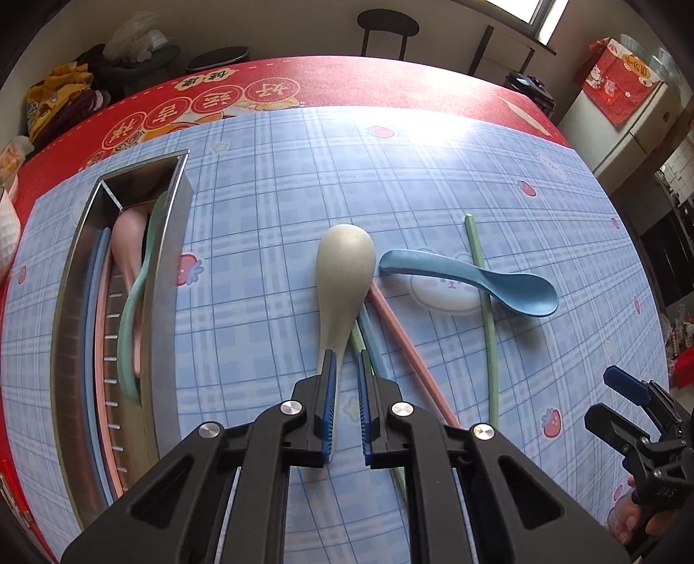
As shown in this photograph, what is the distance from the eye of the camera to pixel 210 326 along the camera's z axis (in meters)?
0.148

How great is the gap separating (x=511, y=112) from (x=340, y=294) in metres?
0.490

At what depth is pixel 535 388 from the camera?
15.5cm

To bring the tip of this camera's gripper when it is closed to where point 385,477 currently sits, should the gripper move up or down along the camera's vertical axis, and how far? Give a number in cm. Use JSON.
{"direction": "down", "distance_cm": 7.5}

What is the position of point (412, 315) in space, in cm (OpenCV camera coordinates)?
(4.3, 1.7, 16.7)

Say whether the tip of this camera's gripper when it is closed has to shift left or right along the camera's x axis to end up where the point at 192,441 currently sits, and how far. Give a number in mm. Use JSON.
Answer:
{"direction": "left", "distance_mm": 42}

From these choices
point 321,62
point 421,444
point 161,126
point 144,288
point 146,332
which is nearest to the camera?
point 421,444

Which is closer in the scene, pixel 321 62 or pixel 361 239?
pixel 361 239

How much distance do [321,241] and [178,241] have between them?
99 mm

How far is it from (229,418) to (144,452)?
0.233 ft

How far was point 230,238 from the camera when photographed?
17.2 centimetres

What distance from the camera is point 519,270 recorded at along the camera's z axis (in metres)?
0.193

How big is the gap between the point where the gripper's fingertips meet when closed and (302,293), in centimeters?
5.3

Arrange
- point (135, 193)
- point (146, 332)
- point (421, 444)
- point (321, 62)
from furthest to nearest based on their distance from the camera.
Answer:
point (321, 62) → point (135, 193) → point (146, 332) → point (421, 444)

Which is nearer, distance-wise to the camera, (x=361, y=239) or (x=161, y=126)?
(x=361, y=239)

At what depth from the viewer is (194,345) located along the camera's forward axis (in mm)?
142

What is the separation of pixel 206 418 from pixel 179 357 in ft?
0.133

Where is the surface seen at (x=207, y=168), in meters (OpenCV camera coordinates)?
(-0.121, -0.106, 0.196)

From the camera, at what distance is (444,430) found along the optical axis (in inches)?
2.68

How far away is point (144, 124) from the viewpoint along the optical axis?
22.2 centimetres

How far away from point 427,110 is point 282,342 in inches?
12.57

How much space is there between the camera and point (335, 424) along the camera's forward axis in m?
0.136

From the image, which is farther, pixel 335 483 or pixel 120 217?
pixel 120 217

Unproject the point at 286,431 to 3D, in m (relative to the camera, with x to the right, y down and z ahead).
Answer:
(-0.017, 0.042, 0.069)

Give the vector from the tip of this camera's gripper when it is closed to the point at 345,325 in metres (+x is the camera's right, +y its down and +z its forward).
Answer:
(0.001, -0.014, 0.017)

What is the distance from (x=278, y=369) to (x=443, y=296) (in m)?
0.117

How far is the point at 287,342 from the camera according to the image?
15.1 cm
